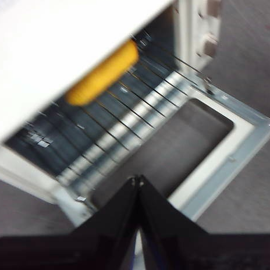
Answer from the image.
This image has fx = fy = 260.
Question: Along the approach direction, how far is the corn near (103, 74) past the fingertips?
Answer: The approach-axis offset between the TCP and the corn near (103, 74) is 25.3 centimetres.

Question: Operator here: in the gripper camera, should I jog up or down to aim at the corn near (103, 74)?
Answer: To point right at the corn near (103, 74), the image-frame shift for the gripper is up.

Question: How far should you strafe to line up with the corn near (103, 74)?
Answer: The left-right offset of the corn near (103, 74) with respect to the end effector is 4.7 centimetres left.

